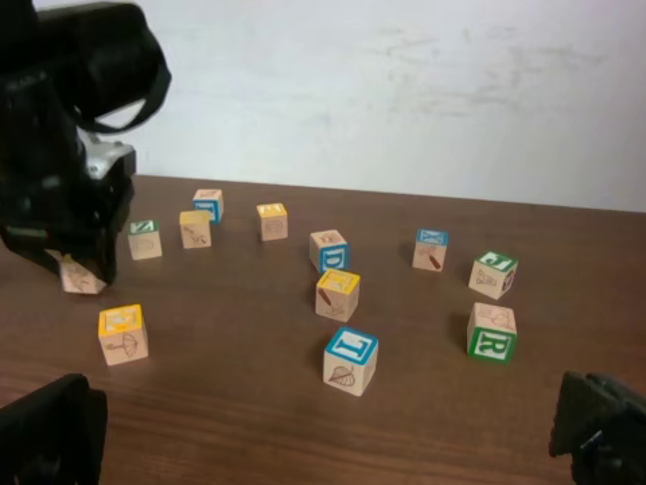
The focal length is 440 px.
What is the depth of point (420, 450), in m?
0.272
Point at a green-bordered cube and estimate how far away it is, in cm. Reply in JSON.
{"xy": [491, 330], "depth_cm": 33.2}
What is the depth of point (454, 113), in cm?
55.5
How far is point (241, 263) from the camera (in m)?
0.456
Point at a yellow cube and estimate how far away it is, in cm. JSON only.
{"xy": [124, 342], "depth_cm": 32.4}
